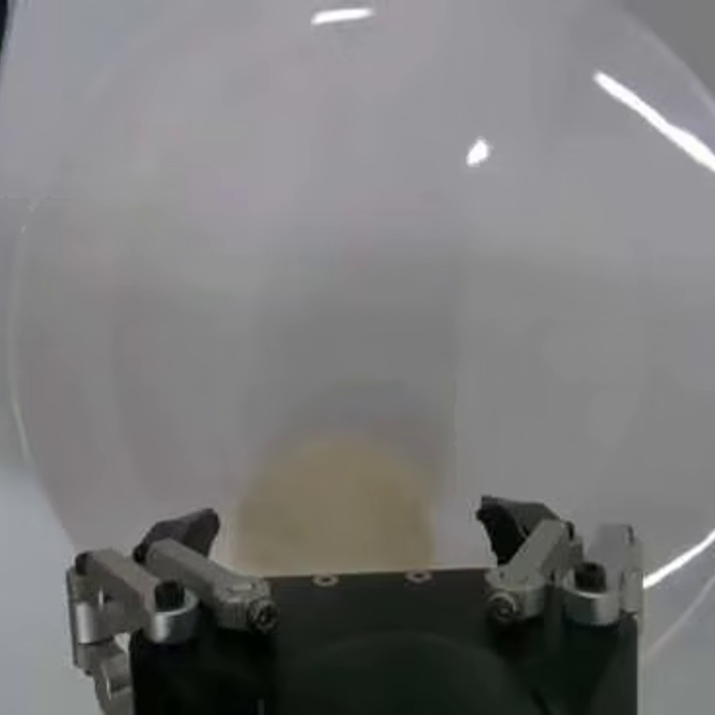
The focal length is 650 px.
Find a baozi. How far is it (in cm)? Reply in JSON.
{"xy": [337, 504], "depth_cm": 25.0}
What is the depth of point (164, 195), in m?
0.262
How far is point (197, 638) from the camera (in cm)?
14.1
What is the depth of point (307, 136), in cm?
26.8
